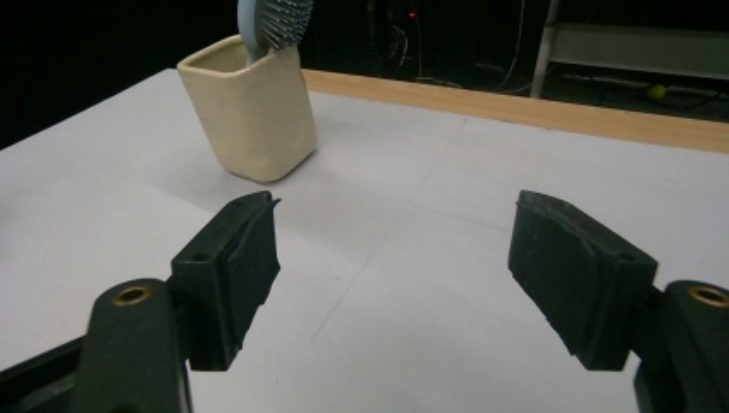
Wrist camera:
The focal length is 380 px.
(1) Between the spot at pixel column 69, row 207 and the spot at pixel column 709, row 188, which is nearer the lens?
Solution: Going with the spot at pixel column 709, row 188.
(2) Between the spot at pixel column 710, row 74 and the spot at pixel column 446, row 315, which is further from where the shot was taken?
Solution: Looks like the spot at pixel column 710, row 74.
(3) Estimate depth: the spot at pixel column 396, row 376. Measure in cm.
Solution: The camera is 20.2 centimetres from the spot at pixel column 396, row 376.
